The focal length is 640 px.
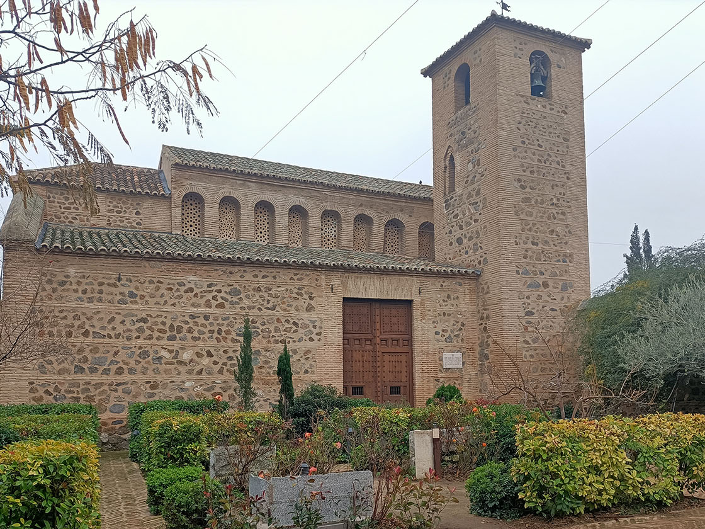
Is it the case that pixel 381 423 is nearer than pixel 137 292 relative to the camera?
Yes

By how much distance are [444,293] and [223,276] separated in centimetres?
600

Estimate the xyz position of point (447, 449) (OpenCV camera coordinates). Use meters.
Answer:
(1.63, 3.16, 10.98)

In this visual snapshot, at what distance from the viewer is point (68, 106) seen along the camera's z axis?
4411mm

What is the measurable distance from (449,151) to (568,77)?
3.91m

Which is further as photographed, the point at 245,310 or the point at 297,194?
the point at 297,194

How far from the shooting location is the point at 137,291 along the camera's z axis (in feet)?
46.3

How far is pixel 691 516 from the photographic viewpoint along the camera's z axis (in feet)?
24.2

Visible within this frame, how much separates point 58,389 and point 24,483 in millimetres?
9166

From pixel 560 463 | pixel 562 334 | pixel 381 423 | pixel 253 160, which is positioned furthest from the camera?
pixel 253 160

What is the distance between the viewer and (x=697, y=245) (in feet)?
48.9

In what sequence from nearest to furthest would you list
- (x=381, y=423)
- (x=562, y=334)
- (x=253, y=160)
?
(x=381, y=423)
(x=562, y=334)
(x=253, y=160)

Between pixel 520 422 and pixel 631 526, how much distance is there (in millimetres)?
2056

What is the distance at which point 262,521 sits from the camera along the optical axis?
6081 mm

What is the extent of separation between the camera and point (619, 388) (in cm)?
1482

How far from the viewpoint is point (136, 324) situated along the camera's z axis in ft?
45.9

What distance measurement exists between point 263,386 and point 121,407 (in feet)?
10.1

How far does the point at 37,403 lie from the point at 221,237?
7137 millimetres

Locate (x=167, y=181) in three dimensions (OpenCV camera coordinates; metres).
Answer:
(-5.27, -2.35, 18.38)

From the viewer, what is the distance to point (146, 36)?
4361 mm

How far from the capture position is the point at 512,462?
7.55 metres

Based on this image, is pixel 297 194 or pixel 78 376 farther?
pixel 297 194

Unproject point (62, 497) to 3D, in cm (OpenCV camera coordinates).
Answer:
(-225, 180, 501)
